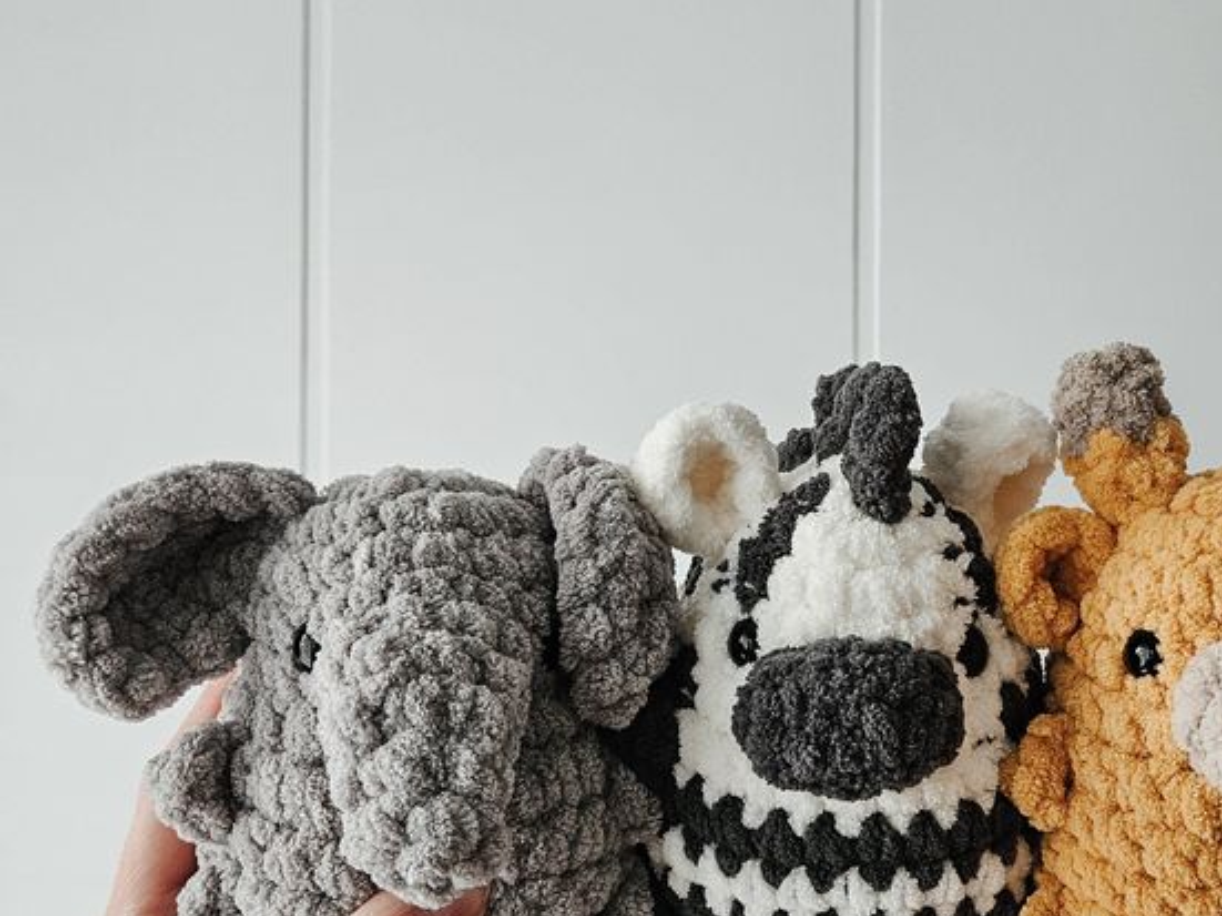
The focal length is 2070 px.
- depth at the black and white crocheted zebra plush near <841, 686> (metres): 0.365
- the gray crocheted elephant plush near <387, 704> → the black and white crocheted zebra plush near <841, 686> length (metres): 0.079
